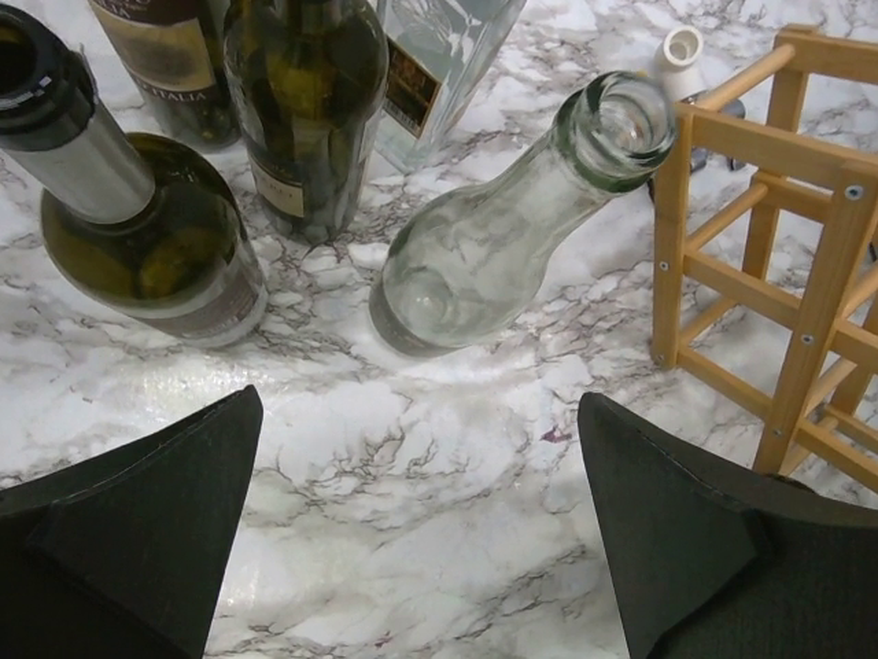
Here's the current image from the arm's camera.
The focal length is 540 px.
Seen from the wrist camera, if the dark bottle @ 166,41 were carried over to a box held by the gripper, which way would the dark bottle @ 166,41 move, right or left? Right
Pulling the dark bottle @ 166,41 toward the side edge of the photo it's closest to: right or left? Left
